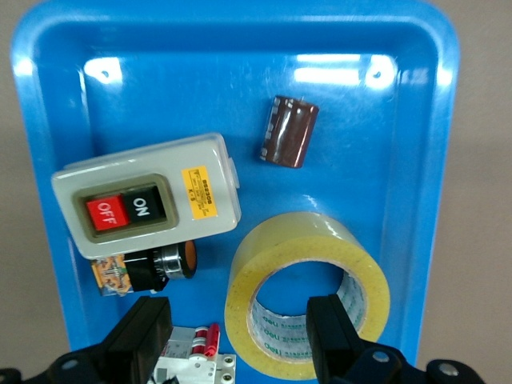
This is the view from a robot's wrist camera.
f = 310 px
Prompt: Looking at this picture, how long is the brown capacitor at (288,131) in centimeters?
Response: approximately 4.3 cm

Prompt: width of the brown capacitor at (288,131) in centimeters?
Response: approximately 2.8 cm

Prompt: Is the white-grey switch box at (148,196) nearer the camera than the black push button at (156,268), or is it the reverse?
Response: the white-grey switch box

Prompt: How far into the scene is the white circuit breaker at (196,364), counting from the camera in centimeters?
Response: approximately 23.0 cm

